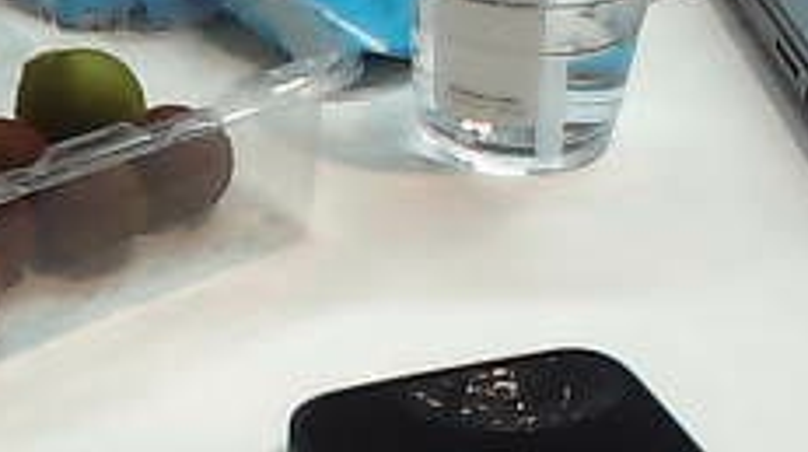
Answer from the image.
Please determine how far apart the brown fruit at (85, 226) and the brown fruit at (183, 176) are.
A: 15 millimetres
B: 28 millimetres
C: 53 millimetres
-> B
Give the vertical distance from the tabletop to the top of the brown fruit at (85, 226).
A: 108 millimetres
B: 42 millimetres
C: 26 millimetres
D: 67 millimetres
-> B
